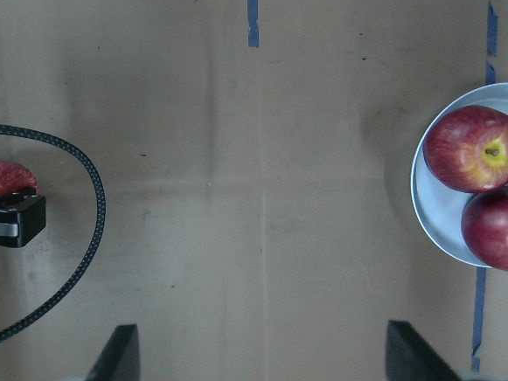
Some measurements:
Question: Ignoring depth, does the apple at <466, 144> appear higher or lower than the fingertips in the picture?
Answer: higher

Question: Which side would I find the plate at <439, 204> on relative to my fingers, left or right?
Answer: right

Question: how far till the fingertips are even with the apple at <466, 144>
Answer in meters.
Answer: 0.19 meters

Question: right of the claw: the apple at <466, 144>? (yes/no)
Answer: yes

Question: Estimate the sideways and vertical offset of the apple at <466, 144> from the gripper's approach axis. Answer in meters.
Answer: 0.19 meters to the right; 0.07 meters up

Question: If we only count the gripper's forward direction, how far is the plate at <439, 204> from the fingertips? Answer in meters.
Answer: 0.26 meters

